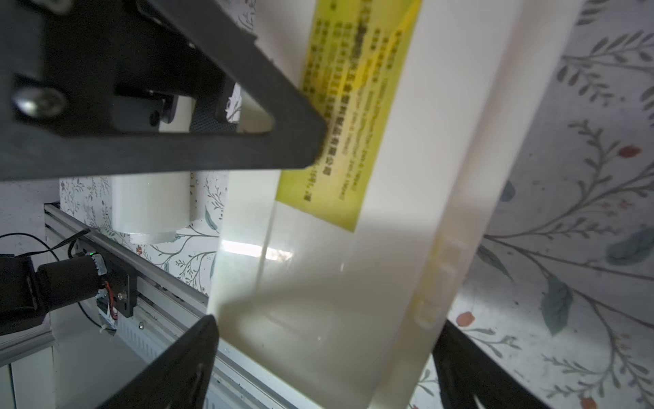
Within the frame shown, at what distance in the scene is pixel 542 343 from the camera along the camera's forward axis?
12.4cm

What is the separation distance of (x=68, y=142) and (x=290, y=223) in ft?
0.193

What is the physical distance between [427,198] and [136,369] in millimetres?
487

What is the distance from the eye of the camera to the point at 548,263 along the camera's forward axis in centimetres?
12.1

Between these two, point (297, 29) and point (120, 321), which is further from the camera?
point (120, 321)

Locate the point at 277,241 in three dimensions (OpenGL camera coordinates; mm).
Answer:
(-17, -14, -82)

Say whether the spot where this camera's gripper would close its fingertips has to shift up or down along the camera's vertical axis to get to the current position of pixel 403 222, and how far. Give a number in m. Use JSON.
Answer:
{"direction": "up", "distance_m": 0.044}

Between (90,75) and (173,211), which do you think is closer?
(90,75)

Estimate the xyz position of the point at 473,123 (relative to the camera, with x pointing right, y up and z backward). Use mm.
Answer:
(40, 19, -61)

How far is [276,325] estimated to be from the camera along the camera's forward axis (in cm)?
8.7

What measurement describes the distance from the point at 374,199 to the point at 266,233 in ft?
0.132

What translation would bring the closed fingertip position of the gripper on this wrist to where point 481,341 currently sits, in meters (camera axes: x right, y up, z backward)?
(0.094, -0.028, -0.042)

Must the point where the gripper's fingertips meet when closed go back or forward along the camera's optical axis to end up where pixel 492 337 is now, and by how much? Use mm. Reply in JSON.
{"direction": "forward", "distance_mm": 40}

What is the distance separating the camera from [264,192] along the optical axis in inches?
3.20

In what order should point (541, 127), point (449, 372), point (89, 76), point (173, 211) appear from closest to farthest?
point (89, 76), point (449, 372), point (541, 127), point (173, 211)

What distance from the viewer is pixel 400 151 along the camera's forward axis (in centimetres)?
6.7

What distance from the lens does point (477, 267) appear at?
0.136 m

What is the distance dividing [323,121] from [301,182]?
0.066ft

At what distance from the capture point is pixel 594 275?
11.3cm

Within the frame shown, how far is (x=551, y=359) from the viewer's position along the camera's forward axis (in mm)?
123

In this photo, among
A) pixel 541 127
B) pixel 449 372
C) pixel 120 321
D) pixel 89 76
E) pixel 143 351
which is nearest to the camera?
pixel 89 76

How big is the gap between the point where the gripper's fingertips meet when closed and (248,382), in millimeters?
204

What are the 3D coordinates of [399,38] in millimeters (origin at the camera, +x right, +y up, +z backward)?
(21, 43, -64)

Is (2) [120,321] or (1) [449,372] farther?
(2) [120,321]

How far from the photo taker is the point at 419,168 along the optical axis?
0.218 ft

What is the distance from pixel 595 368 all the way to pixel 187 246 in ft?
1.105

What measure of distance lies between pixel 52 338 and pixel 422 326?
2.779 feet
